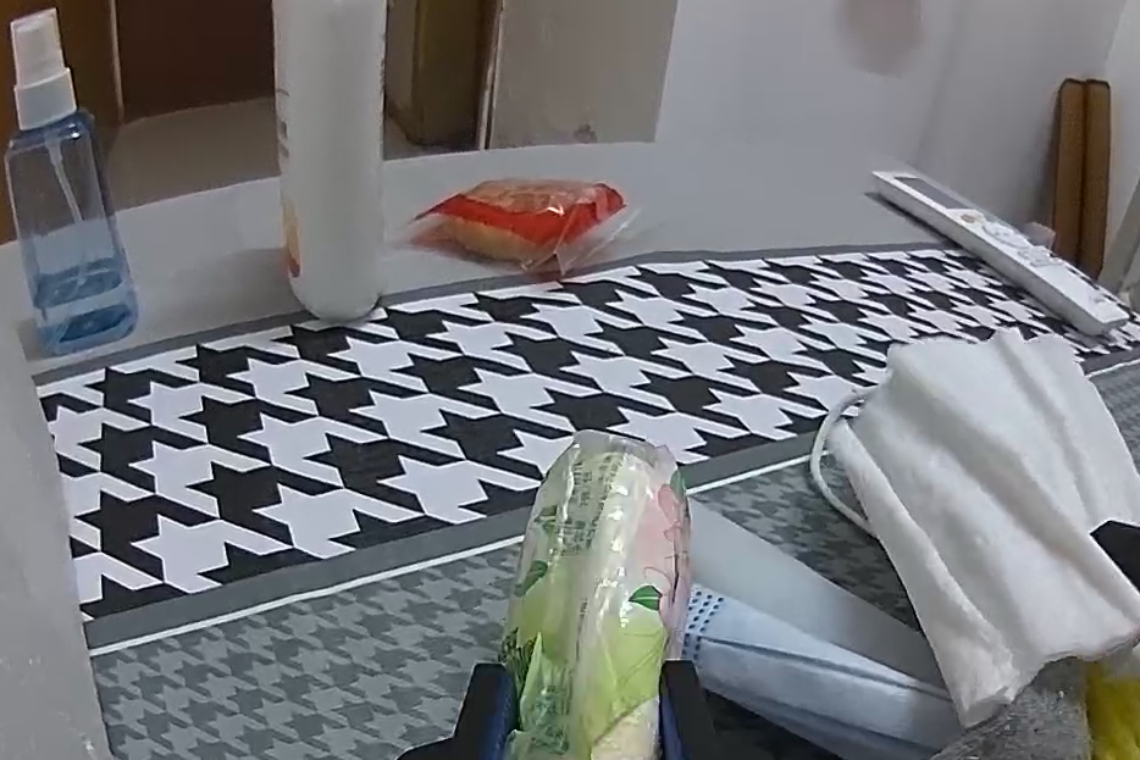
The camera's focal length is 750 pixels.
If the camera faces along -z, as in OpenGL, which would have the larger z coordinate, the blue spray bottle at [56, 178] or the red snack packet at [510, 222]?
the blue spray bottle
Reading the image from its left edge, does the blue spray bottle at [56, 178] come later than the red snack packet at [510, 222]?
no
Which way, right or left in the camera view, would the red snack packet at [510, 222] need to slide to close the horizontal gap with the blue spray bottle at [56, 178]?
left
